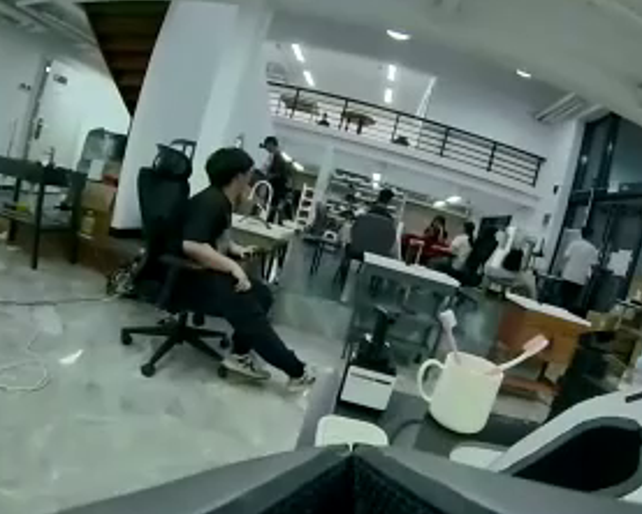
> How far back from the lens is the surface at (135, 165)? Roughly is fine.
The surface at (135, 165) sits about 3.0 meters away.
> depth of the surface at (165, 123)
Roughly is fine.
I'd say 3.1 meters.
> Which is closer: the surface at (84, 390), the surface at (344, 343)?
The surface at (84, 390) is closer to the camera.
